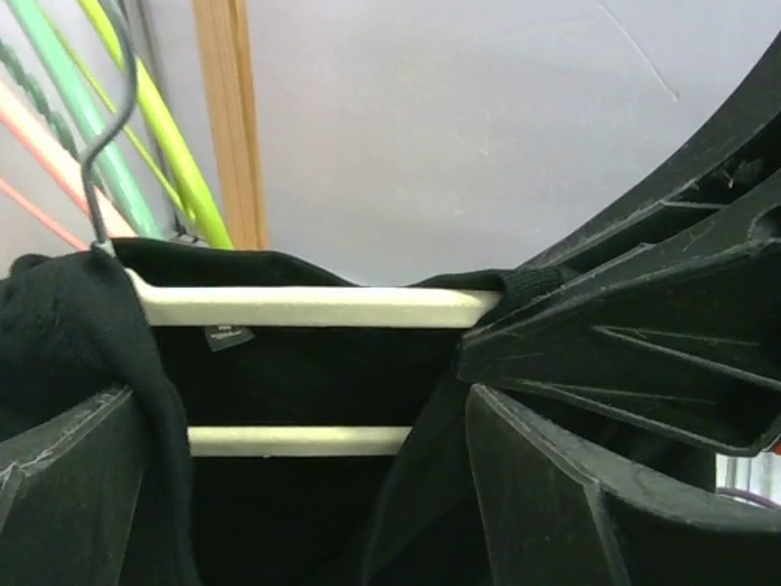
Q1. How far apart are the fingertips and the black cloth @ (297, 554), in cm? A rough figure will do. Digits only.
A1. 9

